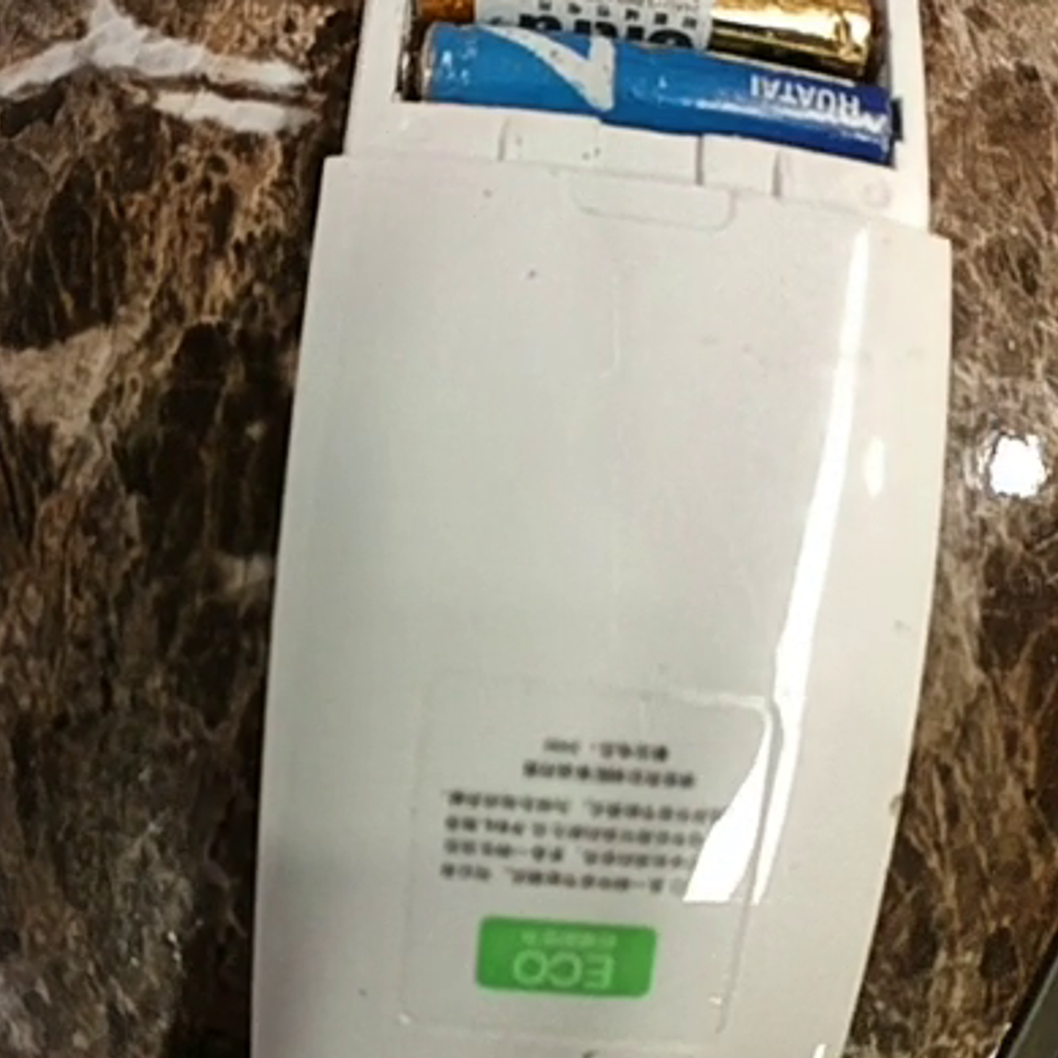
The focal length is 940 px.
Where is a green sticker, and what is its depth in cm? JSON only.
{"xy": [558, 958], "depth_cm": 7.4}
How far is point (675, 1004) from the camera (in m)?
0.074
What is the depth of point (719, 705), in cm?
7.1
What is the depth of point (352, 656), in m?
0.073
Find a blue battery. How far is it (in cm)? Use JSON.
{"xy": [659, 88], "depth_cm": 6.9}
